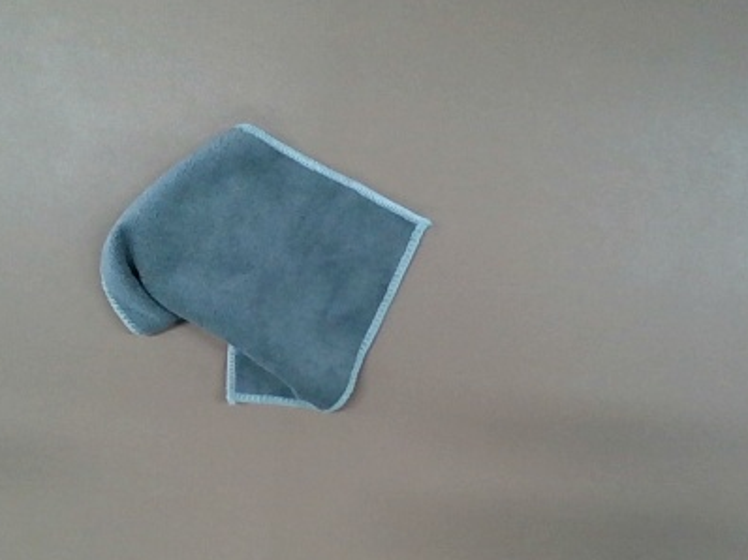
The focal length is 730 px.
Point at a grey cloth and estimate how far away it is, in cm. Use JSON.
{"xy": [256, 245], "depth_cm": 51.8}
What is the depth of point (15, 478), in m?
0.556
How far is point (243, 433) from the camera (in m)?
0.545
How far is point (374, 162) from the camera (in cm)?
51.7
